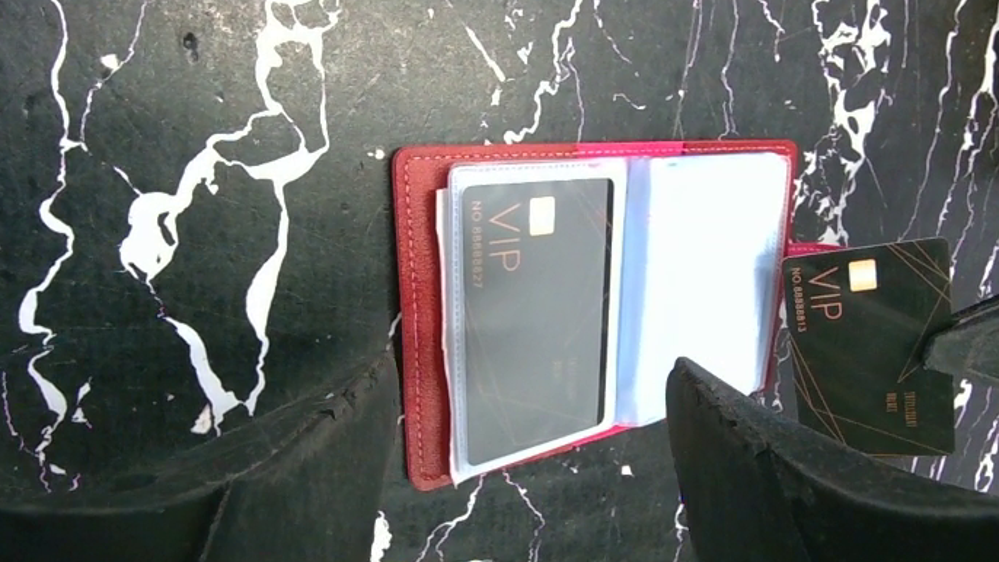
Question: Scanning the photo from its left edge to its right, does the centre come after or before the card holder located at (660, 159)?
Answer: Before.

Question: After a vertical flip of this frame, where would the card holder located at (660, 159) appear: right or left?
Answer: Right.

